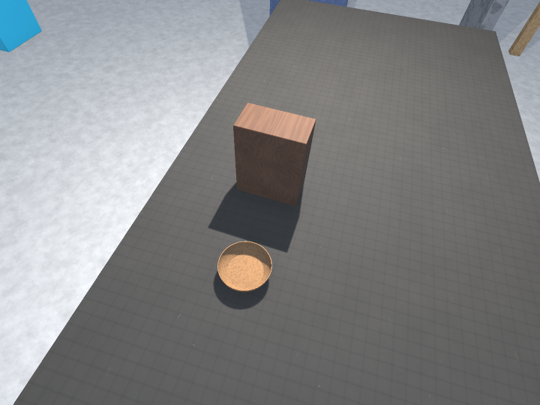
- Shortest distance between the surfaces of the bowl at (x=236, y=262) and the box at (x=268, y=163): 12.2 centimeters
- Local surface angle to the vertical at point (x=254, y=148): 0°
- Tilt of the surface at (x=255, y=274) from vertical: 90°
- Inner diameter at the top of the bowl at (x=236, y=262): 8.9 centimeters
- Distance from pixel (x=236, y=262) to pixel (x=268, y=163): 18.6 centimeters
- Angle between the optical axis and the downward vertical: 37°
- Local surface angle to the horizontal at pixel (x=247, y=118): 0°
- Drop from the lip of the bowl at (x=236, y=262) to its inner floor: 2.2 centimeters
